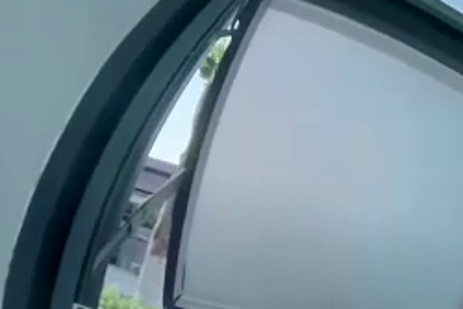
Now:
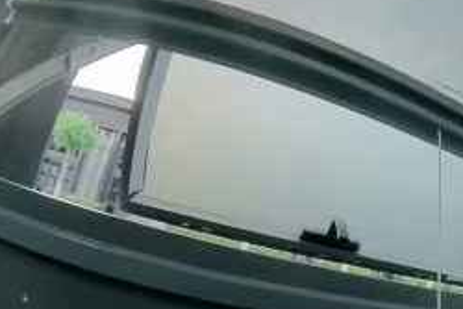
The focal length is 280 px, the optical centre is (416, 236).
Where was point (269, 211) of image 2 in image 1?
[282, 307]
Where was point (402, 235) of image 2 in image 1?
out of view
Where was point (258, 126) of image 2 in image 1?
[271, 245]
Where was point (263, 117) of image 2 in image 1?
[275, 238]
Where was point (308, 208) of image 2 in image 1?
[313, 302]
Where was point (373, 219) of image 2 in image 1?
[367, 305]
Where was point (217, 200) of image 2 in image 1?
[242, 301]
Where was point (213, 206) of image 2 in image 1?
[239, 305]
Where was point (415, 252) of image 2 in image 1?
out of view
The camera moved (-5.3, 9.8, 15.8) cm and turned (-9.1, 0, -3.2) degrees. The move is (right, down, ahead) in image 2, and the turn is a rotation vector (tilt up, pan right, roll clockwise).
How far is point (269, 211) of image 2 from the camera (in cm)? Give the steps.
In image 1: (282, 307)
Lens distortion: too large to triangulate
Depth ≈ 48.4 cm
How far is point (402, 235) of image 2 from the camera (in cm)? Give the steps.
In image 1: out of view, so can't triangulate
Depth ≈ 60.4 cm
